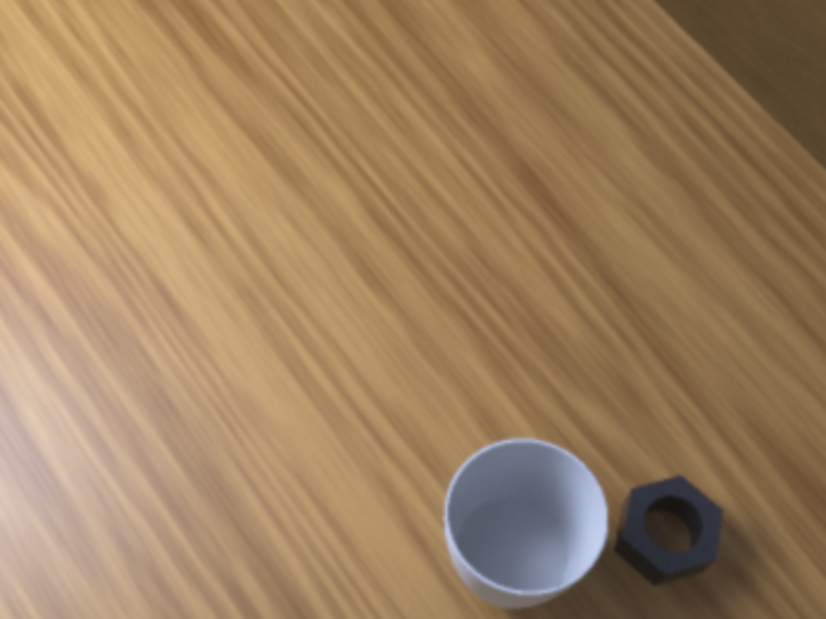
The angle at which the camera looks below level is 62°.
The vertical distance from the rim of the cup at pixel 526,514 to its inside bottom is 5.0 cm.
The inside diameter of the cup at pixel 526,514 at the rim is 6.0 cm.
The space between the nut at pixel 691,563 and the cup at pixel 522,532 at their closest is 1.7 cm.
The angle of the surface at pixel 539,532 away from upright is 90°.
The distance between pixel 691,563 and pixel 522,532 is 7.0 cm.
